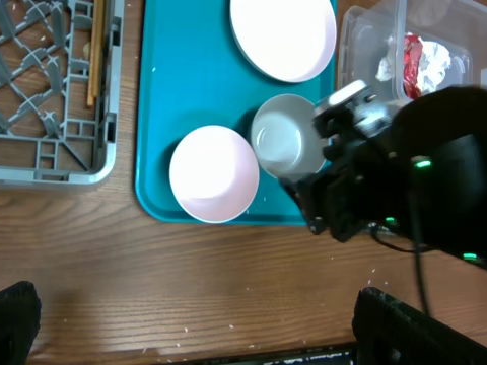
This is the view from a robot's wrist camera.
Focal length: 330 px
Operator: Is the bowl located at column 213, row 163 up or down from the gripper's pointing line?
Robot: Down
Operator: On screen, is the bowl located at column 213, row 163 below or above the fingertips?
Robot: Above
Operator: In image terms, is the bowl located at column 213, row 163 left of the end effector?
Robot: No
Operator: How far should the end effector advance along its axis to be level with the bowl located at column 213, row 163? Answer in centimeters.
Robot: About 33.0 centimeters
